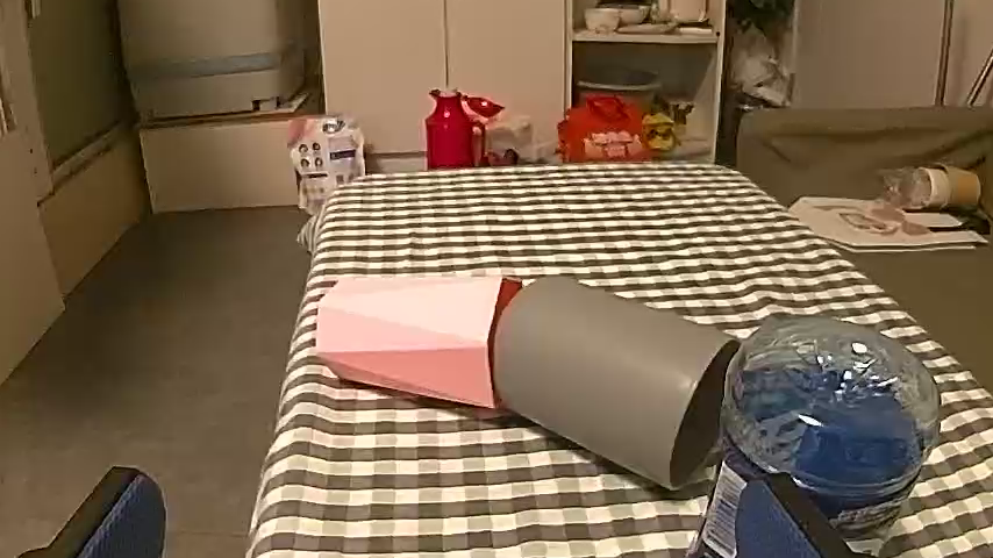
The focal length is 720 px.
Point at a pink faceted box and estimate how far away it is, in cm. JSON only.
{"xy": [419, 337], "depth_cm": 32.9}
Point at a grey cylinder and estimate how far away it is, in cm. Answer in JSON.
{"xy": [626, 379], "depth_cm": 27.8}
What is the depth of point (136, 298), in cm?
154.7
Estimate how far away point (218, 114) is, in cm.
190.3
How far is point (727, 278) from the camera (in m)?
0.462
